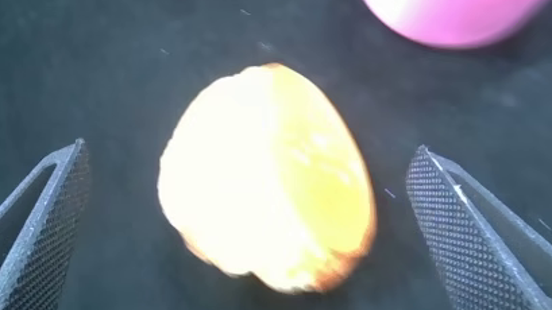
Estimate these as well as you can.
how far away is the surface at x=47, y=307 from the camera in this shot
around 8.9 cm
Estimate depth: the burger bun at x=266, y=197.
around 13.0 cm
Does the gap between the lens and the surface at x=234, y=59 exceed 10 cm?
yes
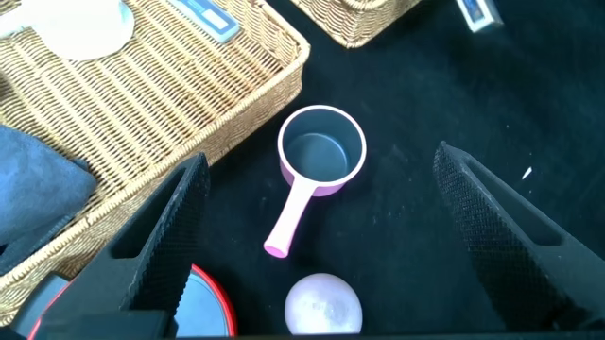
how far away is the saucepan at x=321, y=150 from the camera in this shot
around 34.7 cm
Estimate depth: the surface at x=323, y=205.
around 32.8 cm
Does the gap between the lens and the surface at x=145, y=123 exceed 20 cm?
yes
